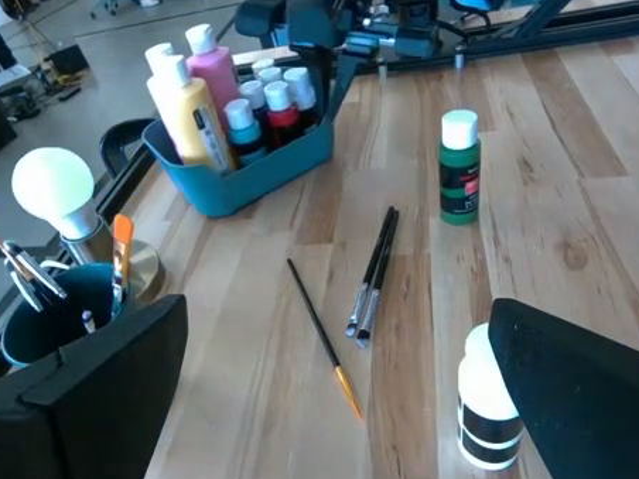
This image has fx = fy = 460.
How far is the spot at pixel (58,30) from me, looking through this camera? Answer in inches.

170.6 in

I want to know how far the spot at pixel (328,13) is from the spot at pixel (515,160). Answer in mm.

243 mm

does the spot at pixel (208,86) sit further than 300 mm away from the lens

yes

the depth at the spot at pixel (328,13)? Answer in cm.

36.1 cm

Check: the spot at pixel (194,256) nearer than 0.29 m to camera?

no

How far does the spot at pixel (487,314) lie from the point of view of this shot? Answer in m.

0.342 m

